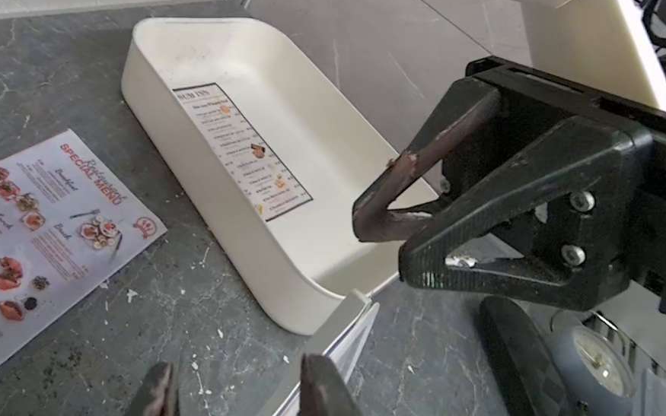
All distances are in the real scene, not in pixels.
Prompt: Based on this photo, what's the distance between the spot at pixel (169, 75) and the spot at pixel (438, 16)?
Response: 41.9 cm.

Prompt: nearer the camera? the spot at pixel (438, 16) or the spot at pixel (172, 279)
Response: The spot at pixel (172, 279).

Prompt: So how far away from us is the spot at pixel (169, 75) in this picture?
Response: 60.2 cm.

